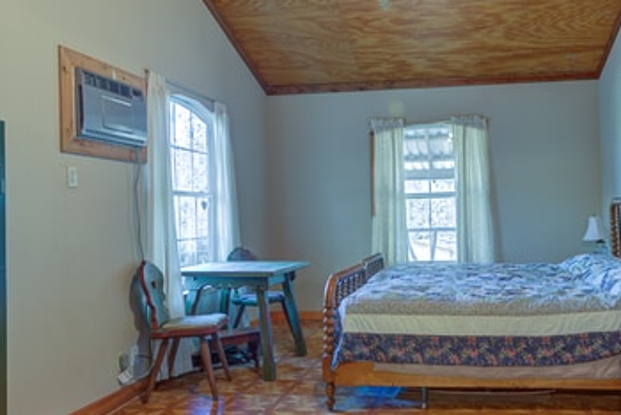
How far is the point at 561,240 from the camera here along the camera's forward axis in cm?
544

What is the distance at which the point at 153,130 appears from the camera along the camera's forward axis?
4.04m

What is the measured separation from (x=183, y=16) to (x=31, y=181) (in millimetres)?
2113

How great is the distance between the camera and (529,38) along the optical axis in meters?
4.94

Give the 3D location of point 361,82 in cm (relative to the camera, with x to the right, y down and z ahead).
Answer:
(58, -134, 598)

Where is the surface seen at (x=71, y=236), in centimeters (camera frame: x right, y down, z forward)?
(-128, 17, 331)

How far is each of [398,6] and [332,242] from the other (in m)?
2.61

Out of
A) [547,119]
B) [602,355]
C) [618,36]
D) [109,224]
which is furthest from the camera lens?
[547,119]

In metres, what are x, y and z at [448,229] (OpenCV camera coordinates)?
(1.50, 0.24, 5.77)

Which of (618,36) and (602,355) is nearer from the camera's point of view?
(602,355)

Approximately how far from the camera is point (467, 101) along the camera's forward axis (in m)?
5.73

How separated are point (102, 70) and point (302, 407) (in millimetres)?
2364

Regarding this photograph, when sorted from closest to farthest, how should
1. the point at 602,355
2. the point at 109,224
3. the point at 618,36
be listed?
1. the point at 602,355
2. the point at 109,224
3. the point at 618,36

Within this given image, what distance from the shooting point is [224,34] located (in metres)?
5.34

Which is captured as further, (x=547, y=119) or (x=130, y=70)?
(x=547, y=119)

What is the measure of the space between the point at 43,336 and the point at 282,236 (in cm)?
344

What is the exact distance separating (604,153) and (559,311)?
9.58 feet

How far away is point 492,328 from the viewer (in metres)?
2.98

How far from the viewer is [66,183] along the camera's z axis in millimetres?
3290

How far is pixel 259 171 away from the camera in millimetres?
6086

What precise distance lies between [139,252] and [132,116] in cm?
89

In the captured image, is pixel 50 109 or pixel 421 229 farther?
pixel 421 229

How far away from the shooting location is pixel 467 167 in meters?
5.62
